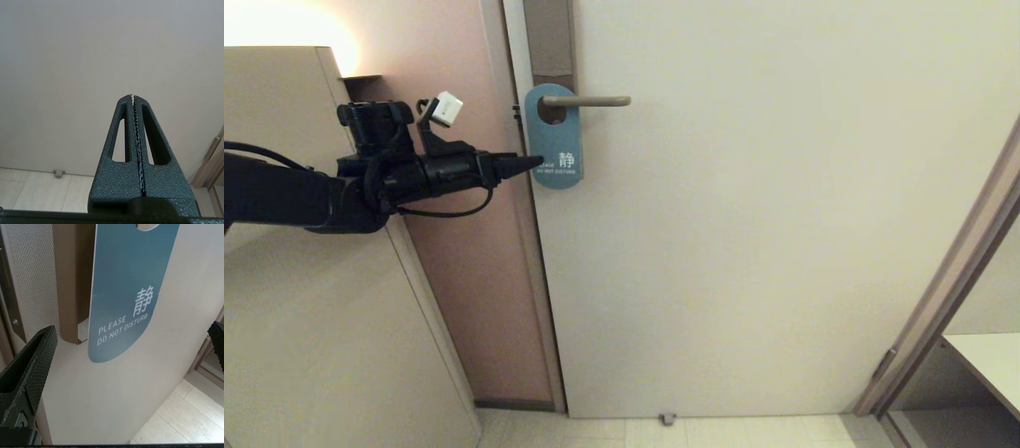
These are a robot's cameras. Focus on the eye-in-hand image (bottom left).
**Question:** What's the z-distance of the sign at <118, 286> from the camera in cm? Round it.
**Answer:** 15 cm

**Question:** How far into the scene is the spot at pixel <127, 286>, counting from the camera in cm? Round it.
**Answer:** 16 cm

**Question:** Camera distance of the spot at pixel <36, 245> in cm? Round it.
**Answer:** 14 cm

**Question:** Checking: how far is the spot at pixel <119, 299> from my camera right now in cm? Round it.
**Answer:** 16 cm

**Question:** Range to the spot at pixel <76, 240> in cm? Round it.
**Answer:** 13 cm

